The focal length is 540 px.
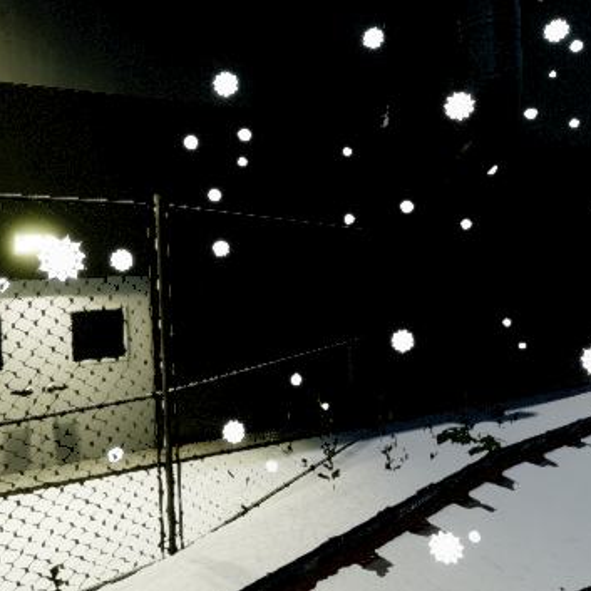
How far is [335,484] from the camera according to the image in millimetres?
5906

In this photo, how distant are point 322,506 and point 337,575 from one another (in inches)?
47.6

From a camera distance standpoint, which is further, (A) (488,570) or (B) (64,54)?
(B) (64,54)

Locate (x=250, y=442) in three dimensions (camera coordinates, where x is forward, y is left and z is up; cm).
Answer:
(782, 70, -214)

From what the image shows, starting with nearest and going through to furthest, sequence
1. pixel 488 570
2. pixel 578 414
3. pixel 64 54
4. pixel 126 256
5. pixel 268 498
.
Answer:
pixel 126 256 → pixel 488 570 → pixel 268 498 → pixel 64 54 → pixel 578 414

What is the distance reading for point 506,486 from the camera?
5.56 m

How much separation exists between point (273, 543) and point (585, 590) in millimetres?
2214

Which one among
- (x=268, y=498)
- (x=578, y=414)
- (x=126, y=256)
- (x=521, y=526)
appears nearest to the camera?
(x=126, y=256)

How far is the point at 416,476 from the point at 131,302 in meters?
4.31

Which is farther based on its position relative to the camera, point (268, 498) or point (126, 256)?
point (268, 498)

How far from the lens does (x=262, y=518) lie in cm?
513

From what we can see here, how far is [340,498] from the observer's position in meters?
5.43

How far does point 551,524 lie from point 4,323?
6.34m

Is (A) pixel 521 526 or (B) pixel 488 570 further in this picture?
(A) pixel 521 526

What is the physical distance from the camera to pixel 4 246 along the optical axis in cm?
649

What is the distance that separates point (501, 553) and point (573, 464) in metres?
2.40

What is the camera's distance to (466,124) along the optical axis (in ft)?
27.6

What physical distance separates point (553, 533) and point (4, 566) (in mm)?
4684

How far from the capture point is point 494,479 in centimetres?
566

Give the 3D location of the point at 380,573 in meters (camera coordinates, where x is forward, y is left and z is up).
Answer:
(4.04, -0.60, -2.03)

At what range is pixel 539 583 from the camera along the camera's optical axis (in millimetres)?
3911

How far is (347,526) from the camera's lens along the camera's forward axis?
4698 millimetres

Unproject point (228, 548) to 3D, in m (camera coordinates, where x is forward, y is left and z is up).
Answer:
(4.54, 0.59, -2.13)
